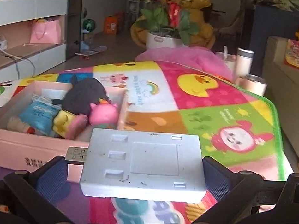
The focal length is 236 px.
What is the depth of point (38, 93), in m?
0.448
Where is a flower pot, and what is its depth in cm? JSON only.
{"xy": [167, 39], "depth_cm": 124.6}
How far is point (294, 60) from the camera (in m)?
1.586
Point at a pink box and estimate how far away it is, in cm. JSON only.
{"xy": [28, 153], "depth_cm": 28.7}
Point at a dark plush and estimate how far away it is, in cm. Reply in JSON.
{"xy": [84, 96], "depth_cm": 37.7}
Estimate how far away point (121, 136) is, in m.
0.136
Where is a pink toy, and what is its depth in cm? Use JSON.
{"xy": [104, 115], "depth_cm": 36.3}
